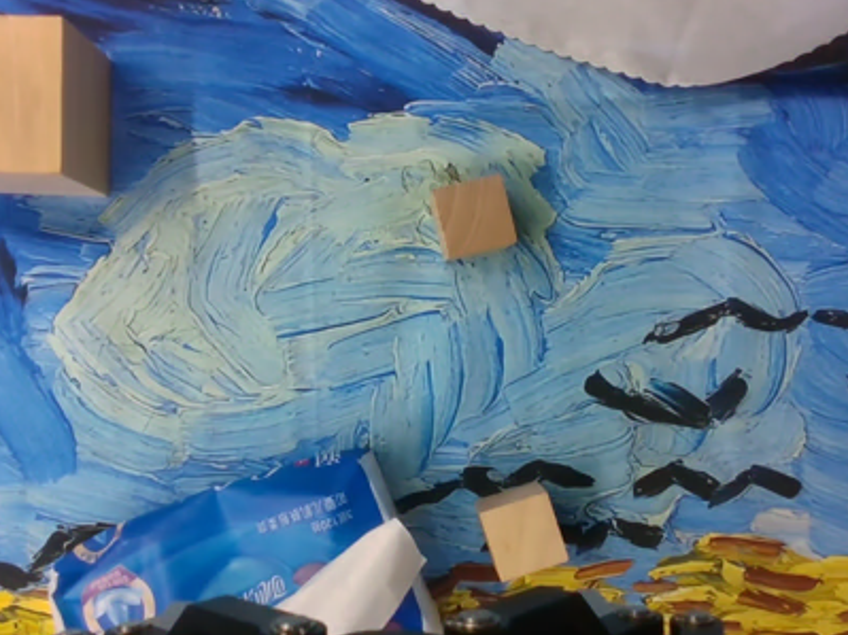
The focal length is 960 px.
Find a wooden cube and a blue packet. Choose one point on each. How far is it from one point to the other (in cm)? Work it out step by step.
Wooden cube: at (9, 75), depth ~ 36.4 cm
Blue packet: at (236, 542), depth ~ 38.5 cm
Gap across the image ~ 19.9 cm
Depth gap = 38.5 - 36.4 = 2.1 cm
Distance = sqrt(gap across the image**2 + depth gap**2) = sqrt(19.9**2 + 2.1**2) = 20.0 cm
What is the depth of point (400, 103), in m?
0.423
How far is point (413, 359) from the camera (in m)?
0.424
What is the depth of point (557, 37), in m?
0.424
